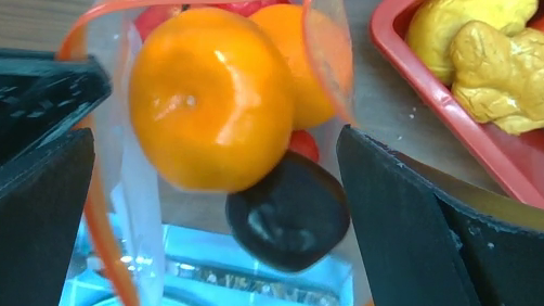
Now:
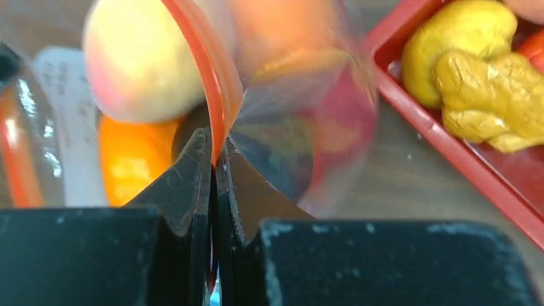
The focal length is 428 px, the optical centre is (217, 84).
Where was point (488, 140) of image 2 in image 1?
[495, 120]
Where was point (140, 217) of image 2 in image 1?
on the gripper
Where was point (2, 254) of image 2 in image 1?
on the gripper
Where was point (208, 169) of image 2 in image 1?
on the gripper
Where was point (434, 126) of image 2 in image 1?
[452, 102]
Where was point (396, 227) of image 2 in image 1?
on the gripper
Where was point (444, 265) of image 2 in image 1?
on the gripper
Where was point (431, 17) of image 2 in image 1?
out of view
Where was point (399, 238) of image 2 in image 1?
on the gripper
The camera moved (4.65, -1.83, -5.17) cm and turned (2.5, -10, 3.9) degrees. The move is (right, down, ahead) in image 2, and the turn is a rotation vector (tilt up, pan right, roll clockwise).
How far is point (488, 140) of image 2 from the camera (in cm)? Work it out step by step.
In image 1: (495, 120)
Lens distortion: small
Corrected for the turn = (495, 120) rotated by (-2.5, 10, -3.9) degrees = (621, 121)
Disparity in x = 621 − 488 = 133 px
Pixels from centre = 621 − 217 = 404 px
Depth = (focal length × move right − pixels from centre × move ahead) ÷ disparity = (428 × 4.65 − 404 × (-5.17)) ÷ 133 = (1990.2 − (-2088.68)) ÷ 133 = 4078.88 ÷ 133 = 30.7 cm
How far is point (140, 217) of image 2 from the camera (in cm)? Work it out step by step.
In image 1: it moves with the camera, so can't triangulate
Depth ≈ 3.6 cm
